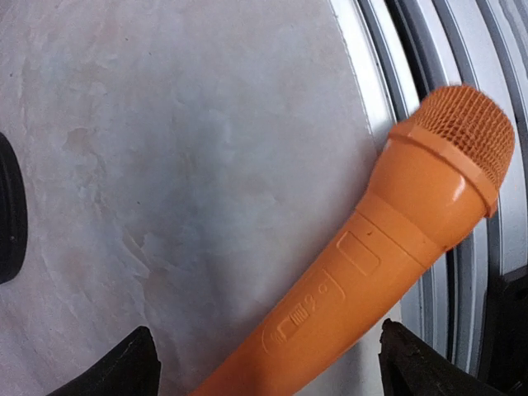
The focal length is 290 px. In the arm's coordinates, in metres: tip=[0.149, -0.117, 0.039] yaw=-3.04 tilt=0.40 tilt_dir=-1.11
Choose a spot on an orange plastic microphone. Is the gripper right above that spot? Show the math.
Orange plastic microphone: at (439, 172)
Going straight down, the gripper lands at: (269, 338)
Gap right in the picture ~ 0.054 m
Gap up in the picture ~ 0.059 m
Picture right, in the arm's axes = (cos(yaw), sin(yaw)) = (cos(-3.04), sin(-3.04)) = (-0.995, -0.101)
Picture up, in the arm's axes = (-sin(yaw), cos(yaw)) = (0.101, -0.995)
Move = gap right * picture right + gap up * picture up = 0.054 * (-0.995, -0.101) + 0.059 * (0.101, -0.995) = (-0.048, -0.064) m
Goal = tip + move = (0.149, -0.117) + (-0.048, -0.064) = (0.101, -0.181) m
Distance to move = sqrt((-0.048)**2 + (-0.064)**2) = 0.080 m
Lined up (within 0.02 m)? 0.080 >= 0.02, so no
